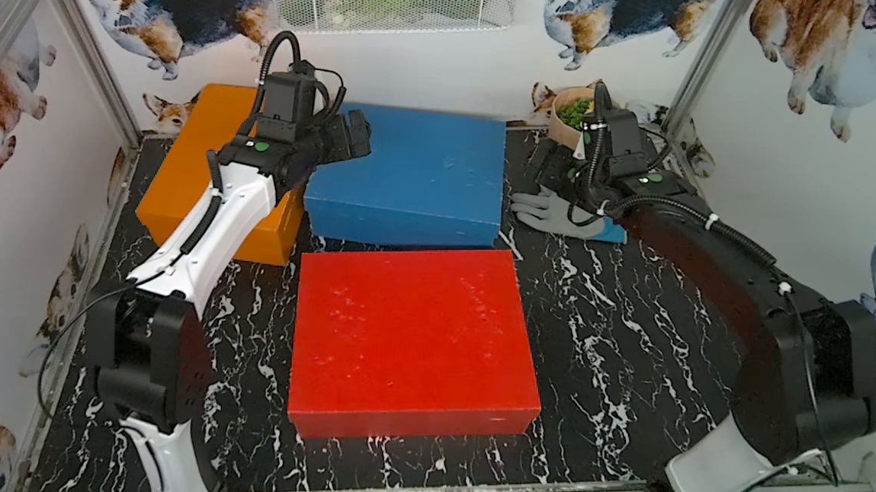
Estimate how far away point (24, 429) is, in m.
0.90
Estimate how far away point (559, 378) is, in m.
0.89
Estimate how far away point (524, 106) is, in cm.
125.1
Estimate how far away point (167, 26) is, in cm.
107.2
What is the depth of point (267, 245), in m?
0.96
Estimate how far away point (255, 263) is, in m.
1.03
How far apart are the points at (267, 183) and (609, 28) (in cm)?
80.6
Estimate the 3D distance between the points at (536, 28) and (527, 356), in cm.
62.8
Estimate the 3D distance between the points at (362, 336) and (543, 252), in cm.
40.5
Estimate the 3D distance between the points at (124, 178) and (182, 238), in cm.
78.5
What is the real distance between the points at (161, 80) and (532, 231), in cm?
79.8
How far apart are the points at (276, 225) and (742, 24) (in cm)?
90.9
